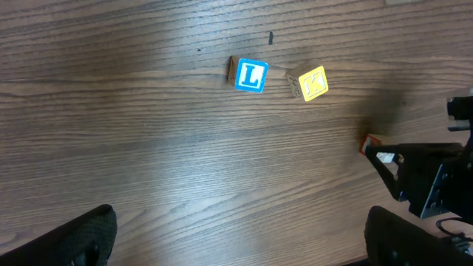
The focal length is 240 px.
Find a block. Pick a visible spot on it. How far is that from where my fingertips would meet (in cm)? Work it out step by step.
Where the fingertips would meet: at (235, 218), depth: about 9.5 cm
Block: at (248, 70), depth: about 23.2 cm
Ahead = object depth - fingertip depth = 23.2 - 9.5 = 13.7 cm
Right of the fingertips: about 1.2 cm
Down from the fingertips: about -9.5 cm
Distance = sqrt(ahead^2 + right^2 + down^2) = sqrt(13.7^2 + 1.2^2 + (-9.5)^2) = 16.7 cm
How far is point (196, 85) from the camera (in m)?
0.255
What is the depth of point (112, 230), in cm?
9.3
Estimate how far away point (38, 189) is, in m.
0.252
